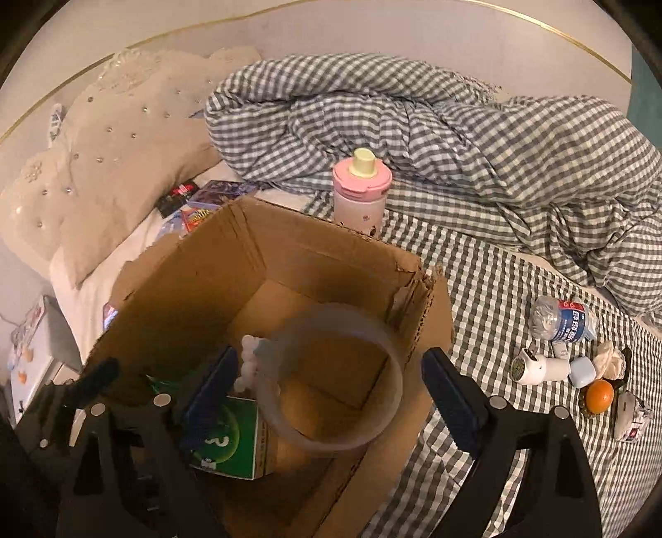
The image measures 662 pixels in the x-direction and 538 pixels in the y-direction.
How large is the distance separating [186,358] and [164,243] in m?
0.143

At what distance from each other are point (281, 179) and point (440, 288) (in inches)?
15.66

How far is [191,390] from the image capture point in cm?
7.3

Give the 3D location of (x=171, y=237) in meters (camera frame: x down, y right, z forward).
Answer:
(-0.042, -0.166, 0.227)

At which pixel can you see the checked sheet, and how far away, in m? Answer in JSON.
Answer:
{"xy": [497, 290], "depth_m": 0.331}

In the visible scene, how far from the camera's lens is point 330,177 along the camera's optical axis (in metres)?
0.449

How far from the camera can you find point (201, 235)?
0.244m

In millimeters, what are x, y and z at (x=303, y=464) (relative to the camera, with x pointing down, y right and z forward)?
(199, -30, 217)

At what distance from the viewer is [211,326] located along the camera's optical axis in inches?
11.60

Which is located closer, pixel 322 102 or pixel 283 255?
pixel 283 255

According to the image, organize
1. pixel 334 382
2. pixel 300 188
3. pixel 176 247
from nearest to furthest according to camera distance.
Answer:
pixel 176 247
pixel 334 382
pixel 300 188

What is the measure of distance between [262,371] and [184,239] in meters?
0.157

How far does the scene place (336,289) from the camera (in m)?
0.292

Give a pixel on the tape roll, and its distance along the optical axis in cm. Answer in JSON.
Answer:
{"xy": [331, 376], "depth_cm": 27.8}

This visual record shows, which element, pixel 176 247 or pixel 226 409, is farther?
pixel 176 247

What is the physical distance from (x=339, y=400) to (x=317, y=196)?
1.192 ft

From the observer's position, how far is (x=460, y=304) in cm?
32.6

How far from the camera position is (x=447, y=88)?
1.202 feet

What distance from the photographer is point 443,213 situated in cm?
39.2
